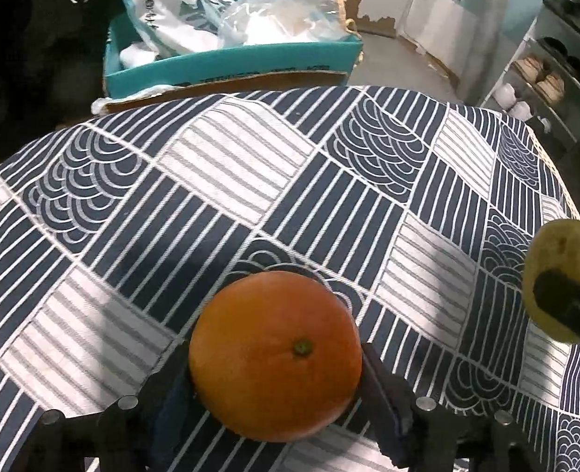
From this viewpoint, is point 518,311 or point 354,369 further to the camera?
point 518,311

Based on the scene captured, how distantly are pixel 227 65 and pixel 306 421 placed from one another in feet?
1.179

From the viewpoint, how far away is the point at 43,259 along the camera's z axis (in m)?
0.117

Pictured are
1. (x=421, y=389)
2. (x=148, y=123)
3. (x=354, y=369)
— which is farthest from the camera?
(x=148, y=123)

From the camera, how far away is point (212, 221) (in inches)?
6.18

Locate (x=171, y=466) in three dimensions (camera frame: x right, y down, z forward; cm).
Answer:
(-5.4, 10.5, 9.2)

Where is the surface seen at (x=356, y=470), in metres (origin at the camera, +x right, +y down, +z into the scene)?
(0.036, 0.117, 0.106)

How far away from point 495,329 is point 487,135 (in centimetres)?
20.6

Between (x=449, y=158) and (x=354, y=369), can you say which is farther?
(x=449, y=158)

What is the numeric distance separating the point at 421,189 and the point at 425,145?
1.82 inches

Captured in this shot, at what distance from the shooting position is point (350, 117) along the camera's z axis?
0.655ft

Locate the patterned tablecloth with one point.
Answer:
(231, 190)

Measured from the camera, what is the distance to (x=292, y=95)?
0.188 m

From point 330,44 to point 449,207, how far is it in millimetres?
281

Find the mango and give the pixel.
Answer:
[570, 260]

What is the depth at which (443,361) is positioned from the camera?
0.476 feet

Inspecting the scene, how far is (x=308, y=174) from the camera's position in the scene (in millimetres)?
182

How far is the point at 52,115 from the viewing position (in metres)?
0.433

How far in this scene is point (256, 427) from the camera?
0.250 ft

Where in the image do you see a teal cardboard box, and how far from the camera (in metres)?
(231, 62), 0.298 metres
